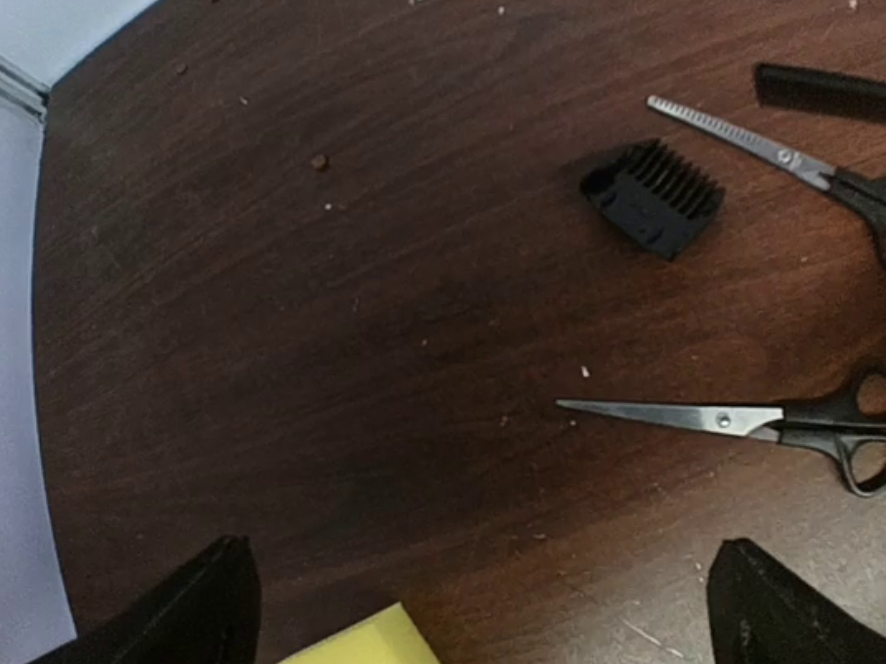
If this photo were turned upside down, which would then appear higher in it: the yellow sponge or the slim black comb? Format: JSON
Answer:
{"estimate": "the yellow sponge"}
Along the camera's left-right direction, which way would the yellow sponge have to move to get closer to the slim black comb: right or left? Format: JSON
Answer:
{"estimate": "right"}
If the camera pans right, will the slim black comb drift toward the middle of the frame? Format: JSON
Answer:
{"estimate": "yes"}
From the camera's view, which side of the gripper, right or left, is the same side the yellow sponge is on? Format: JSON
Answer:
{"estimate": "left"}
